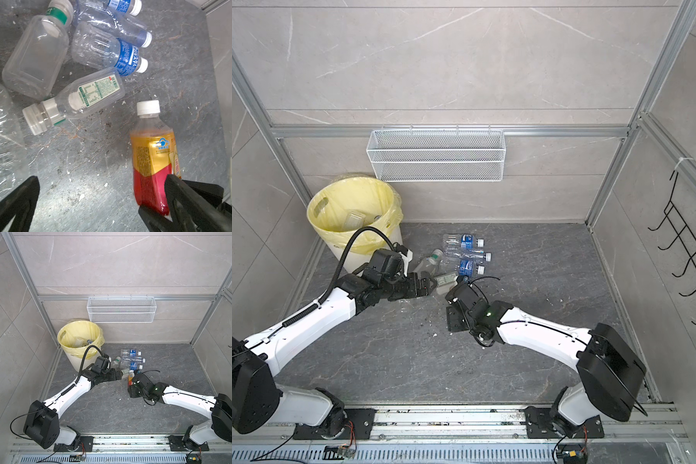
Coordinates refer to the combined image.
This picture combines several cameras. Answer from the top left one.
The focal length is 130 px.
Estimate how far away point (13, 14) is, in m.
0.214
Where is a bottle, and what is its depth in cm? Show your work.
Location: (154, 156)
Endpoints: (132, 159), (177, 157)
Apparent span = sqrt((177 - 132)^2 + (159 - 157)^2) = 45 px
Physical span: about 5.7 cm
Distance from the camera = focal length * physical span / apparent span = 130 * 5.7 / 45 = 16.5 cm
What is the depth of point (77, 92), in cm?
19.3
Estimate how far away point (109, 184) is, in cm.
26.7
